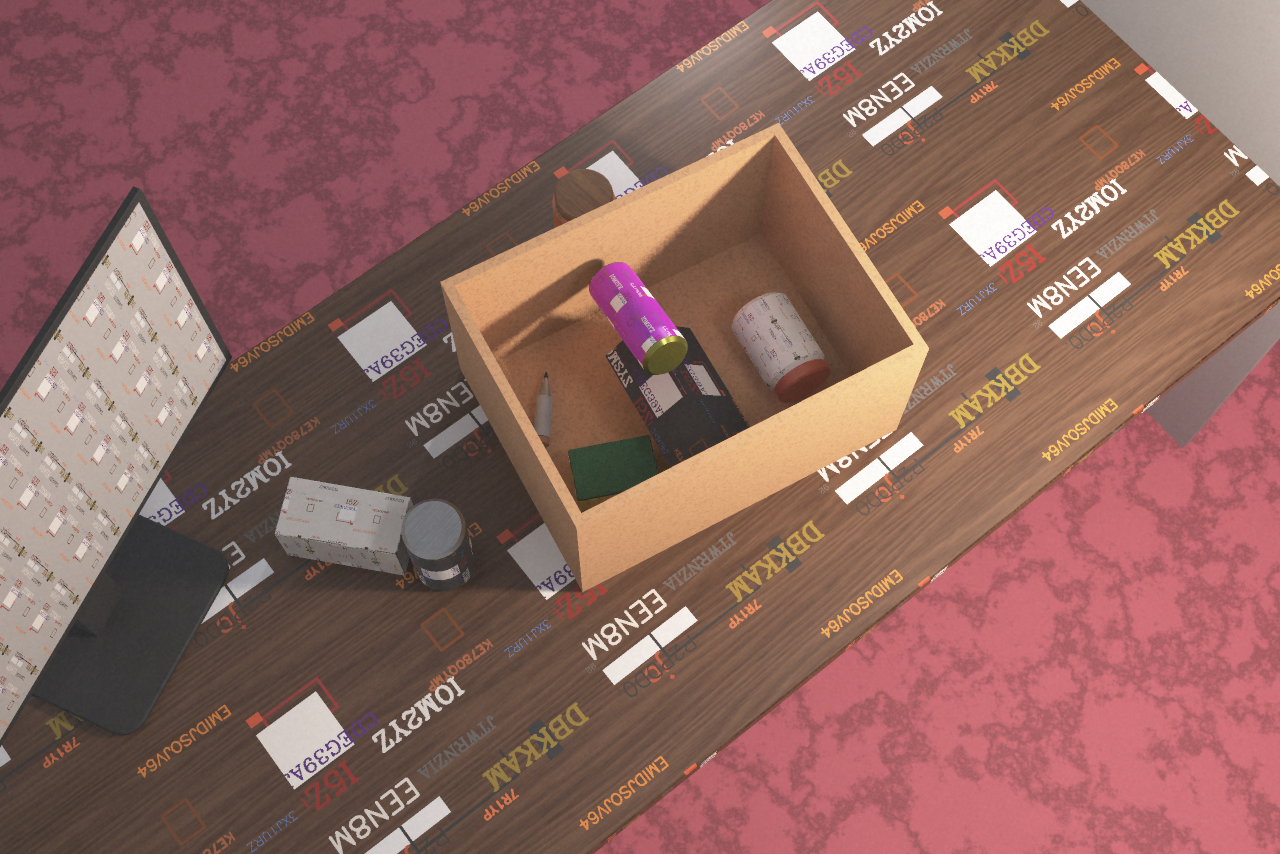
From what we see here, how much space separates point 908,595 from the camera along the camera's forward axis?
1.782 metres

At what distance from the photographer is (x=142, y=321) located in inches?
60.57

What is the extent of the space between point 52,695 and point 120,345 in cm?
43.6

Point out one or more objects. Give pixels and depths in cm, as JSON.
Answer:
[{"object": "box", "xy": [344, 525], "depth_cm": 172.8}]

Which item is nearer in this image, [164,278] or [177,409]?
[164,278]

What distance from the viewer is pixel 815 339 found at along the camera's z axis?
189.2 centimetres

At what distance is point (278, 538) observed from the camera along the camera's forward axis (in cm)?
173.8

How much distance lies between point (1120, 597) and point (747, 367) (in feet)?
2.884

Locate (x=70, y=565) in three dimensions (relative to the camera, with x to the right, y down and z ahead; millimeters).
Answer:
(-554, 135, 1597)

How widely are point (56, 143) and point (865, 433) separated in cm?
160.0

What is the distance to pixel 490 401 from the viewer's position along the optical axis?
5.747ft

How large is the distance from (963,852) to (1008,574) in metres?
0.418

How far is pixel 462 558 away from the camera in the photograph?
1.712 m

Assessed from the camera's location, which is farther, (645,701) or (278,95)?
(278,95)

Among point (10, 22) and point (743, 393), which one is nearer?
point (743, 393)

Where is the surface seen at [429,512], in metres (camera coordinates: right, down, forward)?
(-0.216, 0.088, 1.685)

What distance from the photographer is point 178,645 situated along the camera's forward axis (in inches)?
68.73

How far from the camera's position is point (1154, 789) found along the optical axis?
7.667 feet
